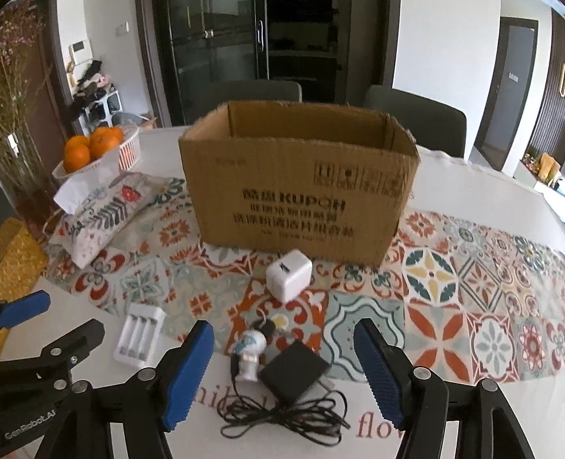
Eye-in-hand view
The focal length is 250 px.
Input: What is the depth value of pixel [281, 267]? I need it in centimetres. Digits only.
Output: 24.8
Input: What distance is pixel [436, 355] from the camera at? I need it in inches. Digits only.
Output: 8.2
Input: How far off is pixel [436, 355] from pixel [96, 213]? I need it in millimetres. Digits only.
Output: 494
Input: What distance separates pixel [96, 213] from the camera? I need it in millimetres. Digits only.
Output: 312
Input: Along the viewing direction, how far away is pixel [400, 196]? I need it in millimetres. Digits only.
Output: 217
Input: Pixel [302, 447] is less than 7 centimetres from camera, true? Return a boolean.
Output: False
